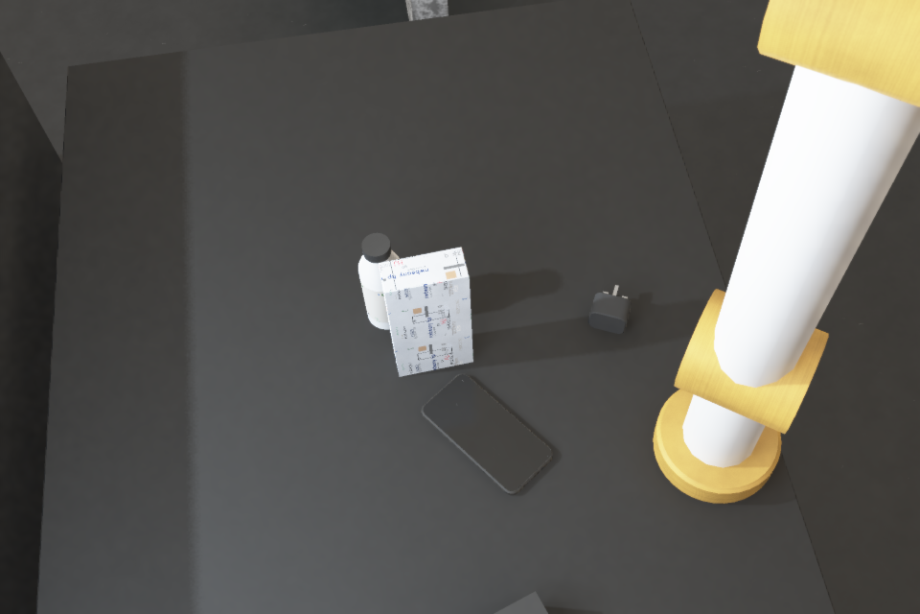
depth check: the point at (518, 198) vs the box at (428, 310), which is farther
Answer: point at (518, 198)
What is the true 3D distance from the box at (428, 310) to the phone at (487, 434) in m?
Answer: 0.157
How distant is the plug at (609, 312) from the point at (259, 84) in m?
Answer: 0.581
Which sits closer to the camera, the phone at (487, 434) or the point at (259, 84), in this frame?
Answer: phone at (487, 434)
